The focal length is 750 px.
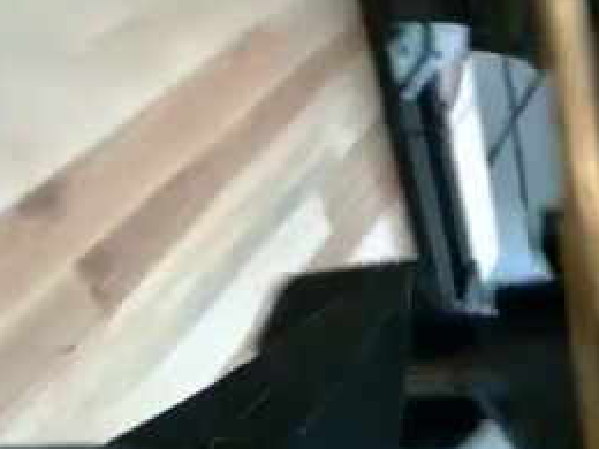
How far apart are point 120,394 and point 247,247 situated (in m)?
0.118

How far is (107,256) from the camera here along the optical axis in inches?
16.14

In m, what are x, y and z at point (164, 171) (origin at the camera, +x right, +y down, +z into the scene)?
(-0.070, -0.030, 0.433)

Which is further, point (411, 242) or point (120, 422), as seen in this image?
point (411, 242)

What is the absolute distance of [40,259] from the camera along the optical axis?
37.8cm

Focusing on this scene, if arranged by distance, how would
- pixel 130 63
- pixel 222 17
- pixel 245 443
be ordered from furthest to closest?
pixel 222 17 → pixel 130 63 → pixel 245 443

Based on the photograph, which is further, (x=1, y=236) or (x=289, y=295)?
(x=1, y=236)

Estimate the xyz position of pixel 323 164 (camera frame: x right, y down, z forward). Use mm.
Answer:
(20, -44, 564)

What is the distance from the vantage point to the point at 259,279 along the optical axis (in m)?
0.519

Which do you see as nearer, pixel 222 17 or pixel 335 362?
pixel 335 362

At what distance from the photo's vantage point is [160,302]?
0.445 meters

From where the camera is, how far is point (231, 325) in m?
0.501

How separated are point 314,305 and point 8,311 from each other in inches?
8.88

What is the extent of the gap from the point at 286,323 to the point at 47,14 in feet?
0.779

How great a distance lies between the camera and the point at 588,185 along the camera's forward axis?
12.8 cm

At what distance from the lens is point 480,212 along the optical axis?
831 mm

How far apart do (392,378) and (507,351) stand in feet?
0.200

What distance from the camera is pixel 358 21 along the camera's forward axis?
57.5 cm

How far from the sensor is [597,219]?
12.9 cm

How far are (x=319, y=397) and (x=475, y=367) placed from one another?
0.303 ft

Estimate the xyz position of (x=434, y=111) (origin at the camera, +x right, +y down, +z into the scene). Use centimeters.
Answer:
(12.3, -10.2, 66.9)

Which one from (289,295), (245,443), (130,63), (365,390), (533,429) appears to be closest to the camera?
(245,443)
